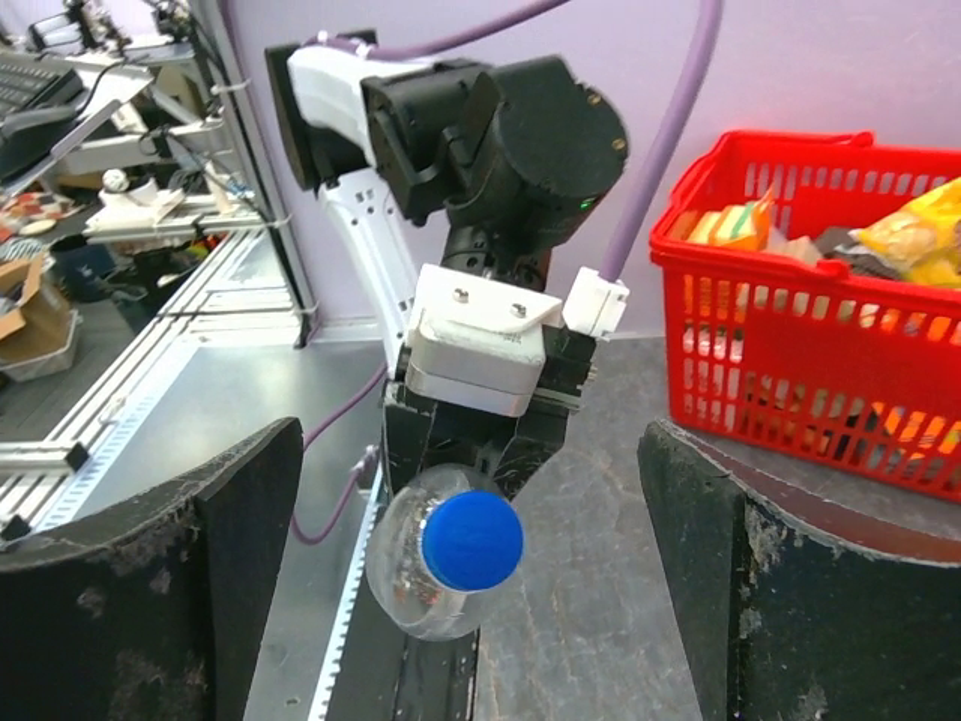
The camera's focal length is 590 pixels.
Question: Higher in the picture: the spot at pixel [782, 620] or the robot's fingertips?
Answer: the robot's fingertips

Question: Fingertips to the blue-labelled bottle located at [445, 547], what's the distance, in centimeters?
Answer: 4.7 cm

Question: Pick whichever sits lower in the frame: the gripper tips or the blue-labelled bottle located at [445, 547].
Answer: the blue-labelled bottle located at [445, 547]

